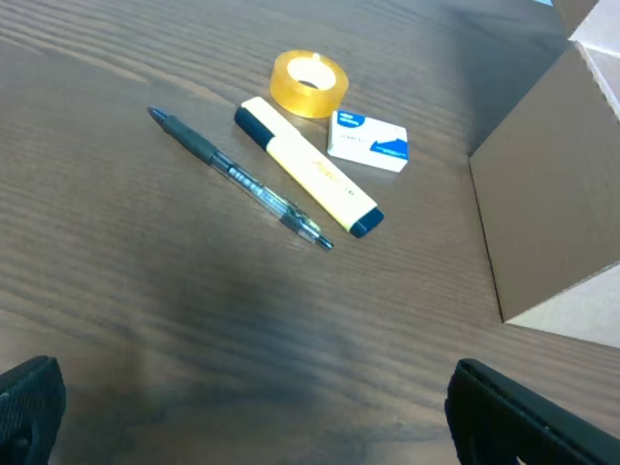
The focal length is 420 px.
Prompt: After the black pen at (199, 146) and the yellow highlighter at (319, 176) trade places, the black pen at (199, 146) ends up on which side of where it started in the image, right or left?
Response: right

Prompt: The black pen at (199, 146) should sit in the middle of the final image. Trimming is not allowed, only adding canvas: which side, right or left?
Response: left

